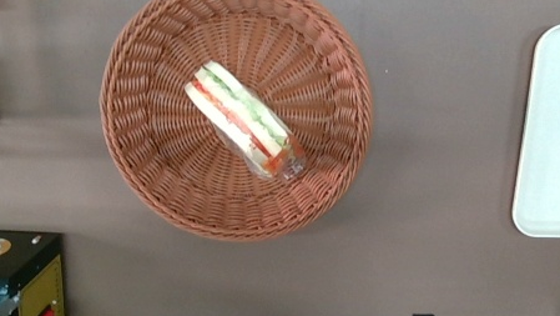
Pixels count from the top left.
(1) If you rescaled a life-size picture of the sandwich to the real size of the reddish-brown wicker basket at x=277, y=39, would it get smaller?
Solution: no
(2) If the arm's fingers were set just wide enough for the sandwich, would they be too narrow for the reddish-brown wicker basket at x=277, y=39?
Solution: yes
